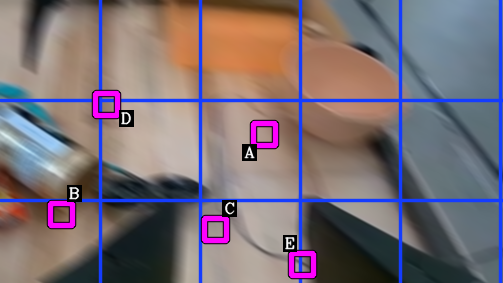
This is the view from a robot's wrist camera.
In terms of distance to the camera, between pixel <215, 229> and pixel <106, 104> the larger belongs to pixel <106, 104>.
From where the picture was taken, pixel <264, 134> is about 51.6 centimeters away.
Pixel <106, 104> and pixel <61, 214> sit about 16.0 centimeters from each other.
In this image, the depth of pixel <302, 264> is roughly 40.4 centimeters.
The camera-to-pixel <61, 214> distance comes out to 36.5 centimeters.
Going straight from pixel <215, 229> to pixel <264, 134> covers 15.6 centimeters.
